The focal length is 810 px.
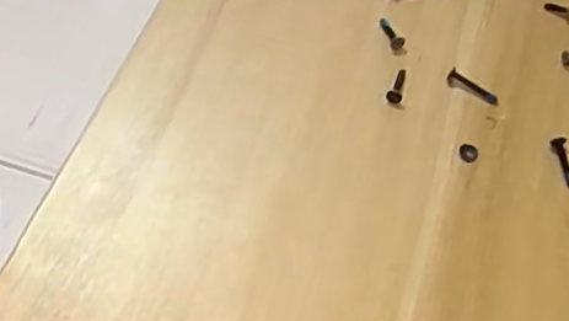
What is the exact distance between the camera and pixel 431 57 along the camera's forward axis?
8.62 inches

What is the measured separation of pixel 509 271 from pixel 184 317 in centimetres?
7.4

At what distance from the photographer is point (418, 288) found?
0.184m

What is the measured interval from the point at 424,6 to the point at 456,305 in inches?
3.50

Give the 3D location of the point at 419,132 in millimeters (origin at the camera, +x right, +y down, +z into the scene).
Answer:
(34, -7, 207)

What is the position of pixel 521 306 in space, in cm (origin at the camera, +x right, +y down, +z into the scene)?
(5.3, 3.2, 18.4)

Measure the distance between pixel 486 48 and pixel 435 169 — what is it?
4.3 cm

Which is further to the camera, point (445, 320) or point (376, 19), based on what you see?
point (376, 19)

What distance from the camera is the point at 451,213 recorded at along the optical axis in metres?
0.195

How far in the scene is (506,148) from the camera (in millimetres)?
205

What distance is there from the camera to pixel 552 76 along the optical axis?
0.216 m

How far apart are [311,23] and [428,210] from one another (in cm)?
6.5

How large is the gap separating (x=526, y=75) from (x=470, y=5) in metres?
0.028

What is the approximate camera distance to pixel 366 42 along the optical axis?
8.70 inches

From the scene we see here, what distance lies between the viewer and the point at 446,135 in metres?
0.205

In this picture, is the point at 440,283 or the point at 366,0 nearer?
the point at 440,283

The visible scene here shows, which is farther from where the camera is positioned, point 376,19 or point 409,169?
point 376,19

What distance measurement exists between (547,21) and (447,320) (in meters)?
0.094

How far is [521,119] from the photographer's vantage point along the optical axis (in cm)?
20.9

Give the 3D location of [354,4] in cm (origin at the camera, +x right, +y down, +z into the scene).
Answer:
(2.0, -4.4, 22.8)

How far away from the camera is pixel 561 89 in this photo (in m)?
0.214
